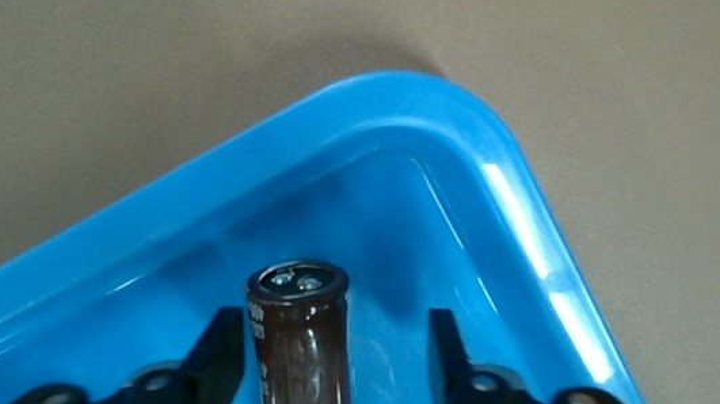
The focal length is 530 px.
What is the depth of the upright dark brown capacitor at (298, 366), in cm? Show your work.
True span ≈ 2.4 cm
Edges: (259, 368), (349, 365)
Span in pixels = √((349 - 259)² + (368 - 365)²) = 90 px
Distance from the camera = focal length · true span / span in pixels = 530 · 2.4 / 90 = 14.1 cm
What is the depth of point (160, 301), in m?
0.163
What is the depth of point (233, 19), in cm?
15.3
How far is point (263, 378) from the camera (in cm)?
13.9
